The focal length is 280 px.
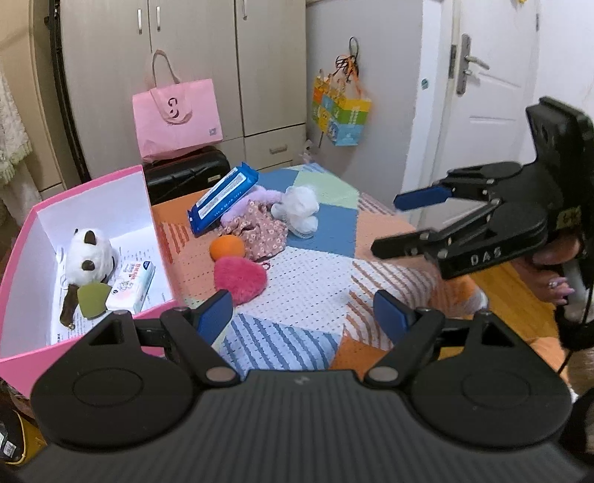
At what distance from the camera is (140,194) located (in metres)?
0.380

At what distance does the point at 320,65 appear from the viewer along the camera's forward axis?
1.116 metres

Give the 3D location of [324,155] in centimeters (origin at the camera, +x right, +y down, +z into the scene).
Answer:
(11.9, -36.2, 132.7)

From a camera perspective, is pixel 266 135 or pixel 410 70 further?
pixel 266 135

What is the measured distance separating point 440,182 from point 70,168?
4.620 feet

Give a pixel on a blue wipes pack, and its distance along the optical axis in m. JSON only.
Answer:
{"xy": [223, 197], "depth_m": 0.398}

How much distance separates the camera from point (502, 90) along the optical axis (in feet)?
2.782

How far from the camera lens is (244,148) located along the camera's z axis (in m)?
1.239

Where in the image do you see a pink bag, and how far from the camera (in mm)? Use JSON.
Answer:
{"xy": [176, 113], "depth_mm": 878}

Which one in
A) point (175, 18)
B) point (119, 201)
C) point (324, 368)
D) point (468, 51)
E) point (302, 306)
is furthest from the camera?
point (175, 18)

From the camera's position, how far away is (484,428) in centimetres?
3.4

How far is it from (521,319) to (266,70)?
64.08 inches

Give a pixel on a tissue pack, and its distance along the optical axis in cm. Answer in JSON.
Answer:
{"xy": [132, 281], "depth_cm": 29.1}

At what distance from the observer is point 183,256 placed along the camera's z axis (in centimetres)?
36.9

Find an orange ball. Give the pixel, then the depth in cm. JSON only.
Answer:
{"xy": [227, 247], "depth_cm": 33.7}

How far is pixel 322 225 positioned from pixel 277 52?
40.03 inches

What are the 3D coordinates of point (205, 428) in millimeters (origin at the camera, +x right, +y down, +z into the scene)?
(-17, 37, 39)

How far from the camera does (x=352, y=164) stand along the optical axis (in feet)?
3.809

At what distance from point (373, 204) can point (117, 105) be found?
98.3 cm

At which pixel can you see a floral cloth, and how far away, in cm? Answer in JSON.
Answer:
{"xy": [260, 232], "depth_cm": 36.7}

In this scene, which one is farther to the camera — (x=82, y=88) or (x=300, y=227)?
(x=82, y=88)

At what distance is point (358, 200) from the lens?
1.606 feet

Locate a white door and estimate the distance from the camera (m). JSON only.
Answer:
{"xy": [490, 112], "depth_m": 0.889}
